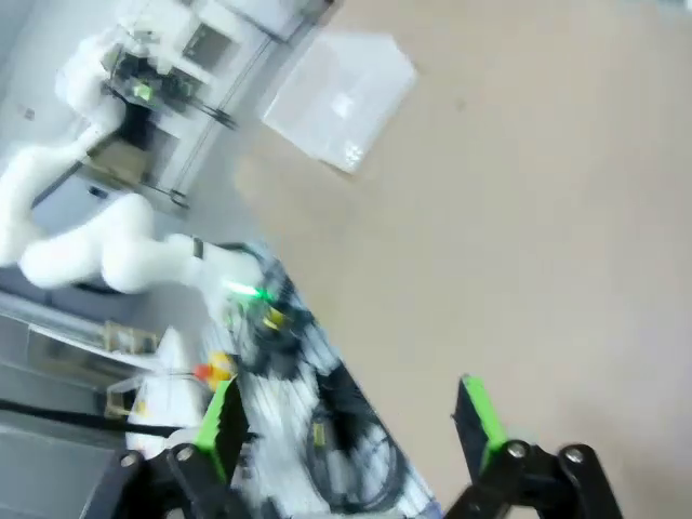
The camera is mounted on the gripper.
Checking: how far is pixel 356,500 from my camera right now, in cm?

57.9 centimeters.

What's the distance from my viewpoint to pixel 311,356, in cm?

76.4 centimeters.

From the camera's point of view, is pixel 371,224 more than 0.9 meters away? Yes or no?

No.

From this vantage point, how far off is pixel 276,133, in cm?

84.2 centimeters.

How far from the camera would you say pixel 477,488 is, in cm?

7.6 centimeters.

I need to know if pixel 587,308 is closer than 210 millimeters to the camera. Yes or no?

No.

